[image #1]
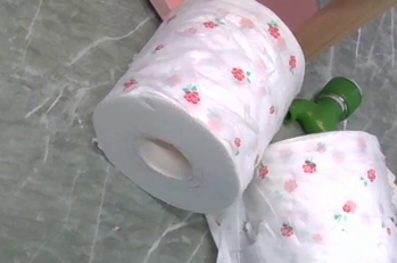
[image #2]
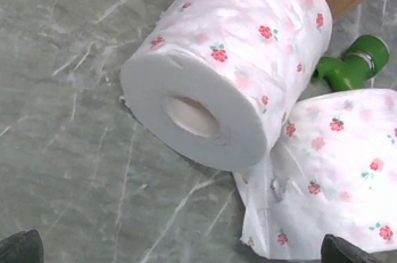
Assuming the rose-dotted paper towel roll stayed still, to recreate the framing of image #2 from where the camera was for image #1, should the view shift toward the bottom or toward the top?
Toward the bottom
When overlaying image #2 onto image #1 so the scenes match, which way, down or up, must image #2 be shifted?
Down
